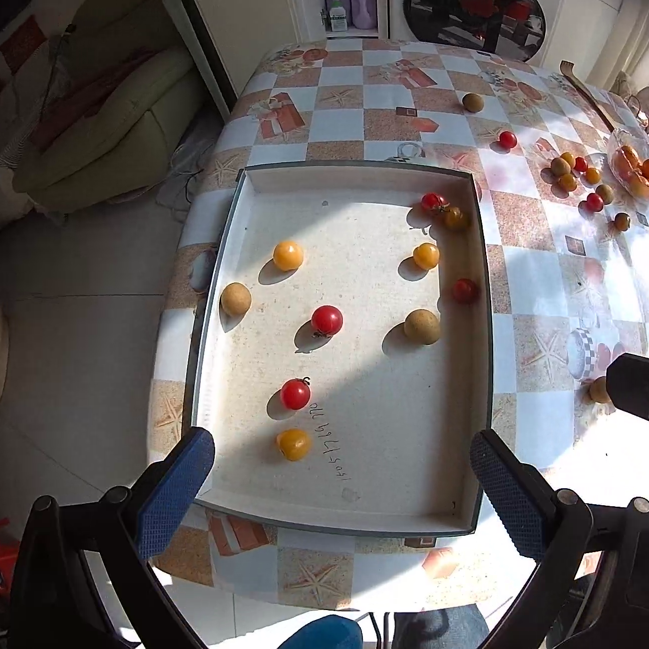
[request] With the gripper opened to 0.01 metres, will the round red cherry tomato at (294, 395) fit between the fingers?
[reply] No
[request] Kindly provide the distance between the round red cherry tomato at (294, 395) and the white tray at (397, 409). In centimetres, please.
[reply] 7.6 centimetres
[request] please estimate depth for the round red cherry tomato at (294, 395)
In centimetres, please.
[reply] 21.2 centimetres
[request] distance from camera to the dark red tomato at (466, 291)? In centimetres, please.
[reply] 22.2 centimetres
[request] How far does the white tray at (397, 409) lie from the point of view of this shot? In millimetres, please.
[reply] 222 millimetres
